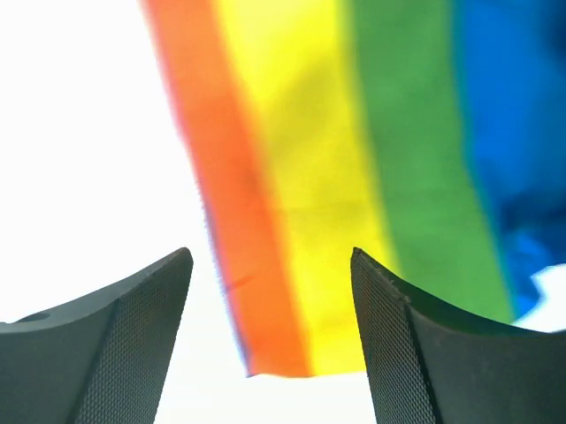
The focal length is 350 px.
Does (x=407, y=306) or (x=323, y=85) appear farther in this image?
(x=323, y=85)

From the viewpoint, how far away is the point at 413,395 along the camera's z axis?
0.078 metres

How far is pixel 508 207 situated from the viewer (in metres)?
0.236

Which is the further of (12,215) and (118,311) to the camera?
(12,215)

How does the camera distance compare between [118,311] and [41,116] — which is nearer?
[118,311]

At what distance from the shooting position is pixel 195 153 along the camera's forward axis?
23.1 cm

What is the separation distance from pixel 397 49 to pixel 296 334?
0.676 feet

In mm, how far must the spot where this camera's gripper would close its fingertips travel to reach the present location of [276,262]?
97

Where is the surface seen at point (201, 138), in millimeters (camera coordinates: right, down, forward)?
(-54, -51, 228)

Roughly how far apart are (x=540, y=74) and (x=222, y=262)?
0.244m

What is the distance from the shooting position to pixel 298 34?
215 millimetres

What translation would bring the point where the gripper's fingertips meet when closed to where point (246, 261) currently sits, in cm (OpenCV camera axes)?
(-2.0, 1.6, 9.7)

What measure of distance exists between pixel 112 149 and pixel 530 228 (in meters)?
0.290

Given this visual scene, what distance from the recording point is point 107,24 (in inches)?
8.60

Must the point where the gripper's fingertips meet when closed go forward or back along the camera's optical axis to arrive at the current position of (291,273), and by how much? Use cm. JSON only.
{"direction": "forward", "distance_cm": 9.7}

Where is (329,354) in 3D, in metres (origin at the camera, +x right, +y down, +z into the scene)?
(0.034, 0.102, 0.253)

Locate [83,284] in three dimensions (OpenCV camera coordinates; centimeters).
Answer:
(-14.4, 5.1, 24.8)

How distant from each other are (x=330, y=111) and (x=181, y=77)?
9.7 cm

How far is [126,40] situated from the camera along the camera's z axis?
220 mm

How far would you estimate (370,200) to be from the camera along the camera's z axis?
0.237 meters

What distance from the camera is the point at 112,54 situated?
22.3 centimetres

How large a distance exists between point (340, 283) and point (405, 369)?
0.534 ft

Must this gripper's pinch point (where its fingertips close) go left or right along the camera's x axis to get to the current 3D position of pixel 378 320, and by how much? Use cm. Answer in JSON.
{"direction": "right", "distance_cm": 3.6}

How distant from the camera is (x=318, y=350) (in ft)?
0.833

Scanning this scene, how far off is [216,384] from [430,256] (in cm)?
19.1
